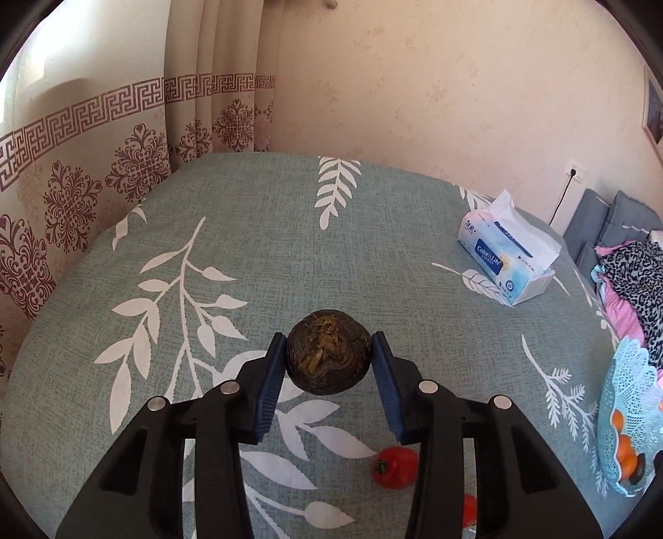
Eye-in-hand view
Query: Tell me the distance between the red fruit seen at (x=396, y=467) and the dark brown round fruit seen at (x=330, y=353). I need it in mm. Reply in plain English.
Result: It comes to 81 millimeters.
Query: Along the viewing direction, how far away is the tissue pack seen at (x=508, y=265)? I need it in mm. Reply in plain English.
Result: Roughly 233 millimeters from the viewpoint.
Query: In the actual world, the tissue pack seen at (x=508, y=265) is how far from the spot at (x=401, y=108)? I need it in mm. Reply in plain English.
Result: Somewhere around 839 millimeters.
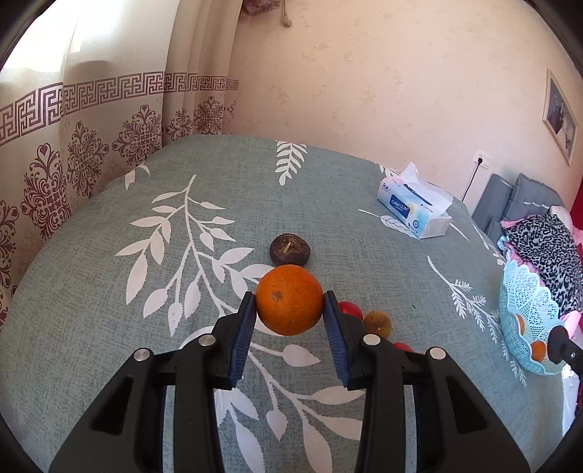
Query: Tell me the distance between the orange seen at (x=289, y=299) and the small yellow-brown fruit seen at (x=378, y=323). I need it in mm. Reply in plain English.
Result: It comes to 104 millimeters.
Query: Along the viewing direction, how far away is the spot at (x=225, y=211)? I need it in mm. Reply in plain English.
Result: Roughly 266 millimeters from the viewpoint.
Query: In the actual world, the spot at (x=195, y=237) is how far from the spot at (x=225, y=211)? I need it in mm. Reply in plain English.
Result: Somewhere around 58 millimeters.
